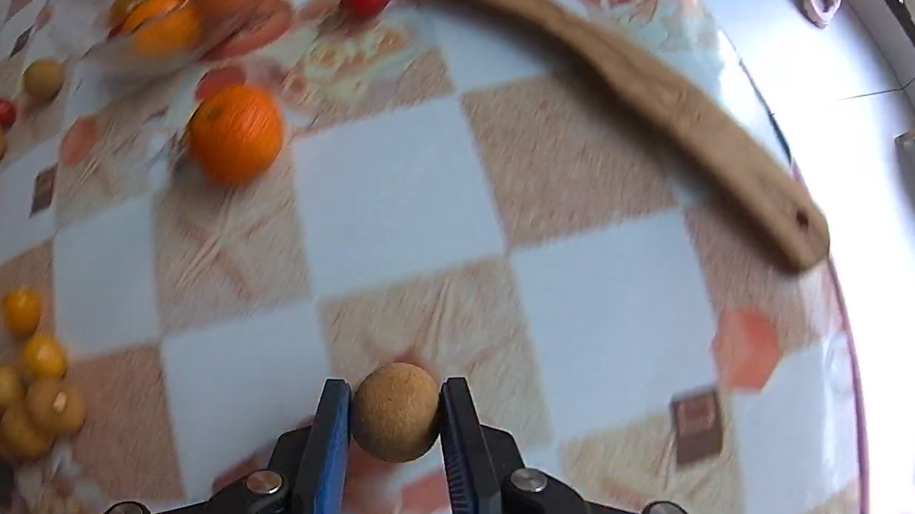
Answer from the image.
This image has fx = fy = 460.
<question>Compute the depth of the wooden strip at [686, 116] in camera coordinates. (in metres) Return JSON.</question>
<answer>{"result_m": 0.136}</answer>
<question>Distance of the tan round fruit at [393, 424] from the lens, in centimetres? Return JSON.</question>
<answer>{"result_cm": 10.2}</answer>
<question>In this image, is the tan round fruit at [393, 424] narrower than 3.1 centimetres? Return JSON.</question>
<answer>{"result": true}</answer>
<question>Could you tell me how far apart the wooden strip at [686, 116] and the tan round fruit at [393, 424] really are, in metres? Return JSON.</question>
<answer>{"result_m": 0.144}</answer>
